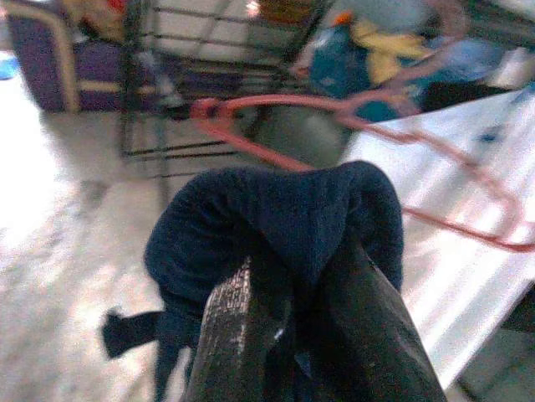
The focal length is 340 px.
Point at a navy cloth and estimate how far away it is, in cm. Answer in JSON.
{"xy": [302, 211], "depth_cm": 6.8}
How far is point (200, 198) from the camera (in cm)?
8.7
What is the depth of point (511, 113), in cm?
39.1
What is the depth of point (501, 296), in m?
0.493
